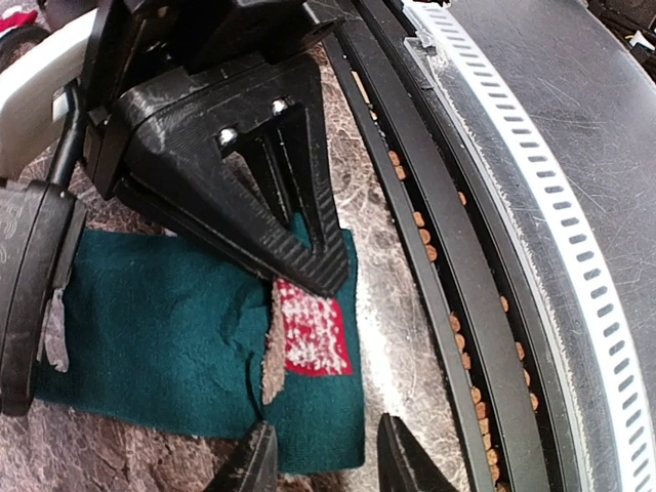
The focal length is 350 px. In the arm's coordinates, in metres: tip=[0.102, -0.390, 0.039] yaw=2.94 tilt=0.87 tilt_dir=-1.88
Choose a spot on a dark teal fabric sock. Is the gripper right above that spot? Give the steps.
Dark teal fabric sock: pixel (167, 322)
Spot straight below the gripper: (323, 429)
Gap right in the image ≈ -0.056 m
Gap up in the image ≈ 0.035 m
Image right, in the arm's axes = (cos(yaw), sin(yaw)) = (cos(2.94), sin(2.94)) = (-0.980, 0.200)
Image up, in the arm's axes = (-sin(yaw), cos(yaw)) = (-0.200, -0.980)
Move = gap right × image right + gap up × image up = -0.056 × (-0.980, 0.200) + 0.035 × (-0.200, -0.980) = (0.048, -0.046) m
New position = tip + move = (0.102, -0.390) + (0.048, -0.046) = (0.150, -0.436) m
Length of the move = √(0.048² + (-0.046)²) = 0.066 m
Lined up (within 0.02 m)? 0.066 ≥ 0.02, so no
